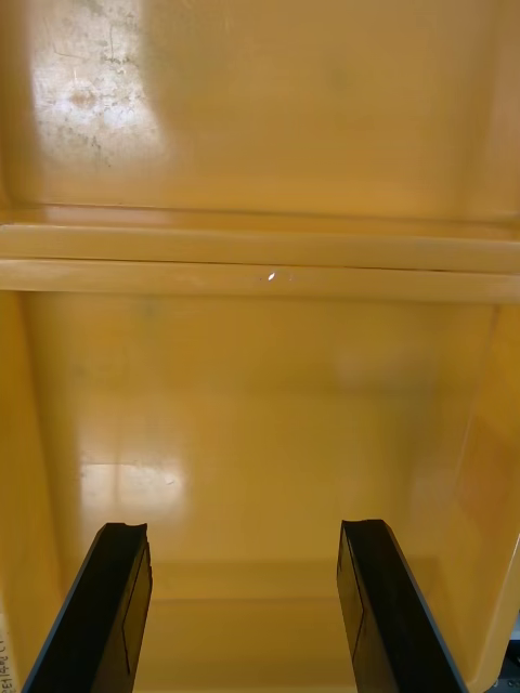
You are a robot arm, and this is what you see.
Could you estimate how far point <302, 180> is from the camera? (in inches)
9.6
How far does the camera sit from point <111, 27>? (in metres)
0.215
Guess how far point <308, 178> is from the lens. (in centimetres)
24.4
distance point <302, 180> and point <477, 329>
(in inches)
5.9
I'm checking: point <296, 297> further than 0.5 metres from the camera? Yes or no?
No.
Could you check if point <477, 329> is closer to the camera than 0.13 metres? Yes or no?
No.
